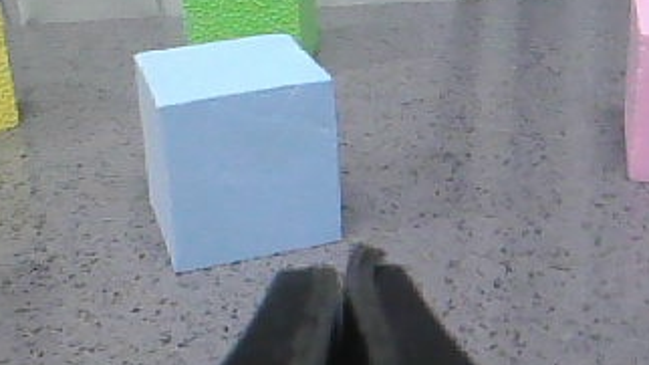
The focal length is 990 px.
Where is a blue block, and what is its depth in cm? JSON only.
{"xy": [236, 111], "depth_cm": 32.1}
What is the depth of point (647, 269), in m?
0.32
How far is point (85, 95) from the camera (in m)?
0.50
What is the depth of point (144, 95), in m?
0.35
